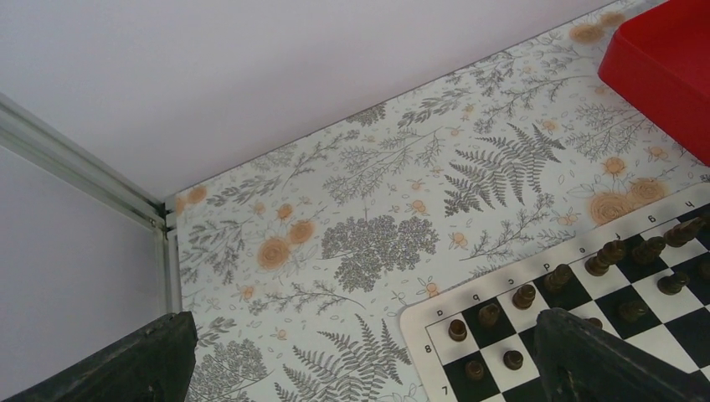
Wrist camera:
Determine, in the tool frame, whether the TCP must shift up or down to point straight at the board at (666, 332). Down.
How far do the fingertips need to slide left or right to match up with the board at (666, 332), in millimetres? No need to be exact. 256 mm right.
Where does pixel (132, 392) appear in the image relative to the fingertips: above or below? Below.
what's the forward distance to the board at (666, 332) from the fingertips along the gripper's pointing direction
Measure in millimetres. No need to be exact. ~157 mm.
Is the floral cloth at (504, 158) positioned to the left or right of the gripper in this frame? Right.
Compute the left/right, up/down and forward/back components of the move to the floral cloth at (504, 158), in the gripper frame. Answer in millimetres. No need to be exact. 164 mm right, then 61 mm down, then 328 mm forward.
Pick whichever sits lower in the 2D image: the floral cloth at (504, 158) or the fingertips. The fingertips.
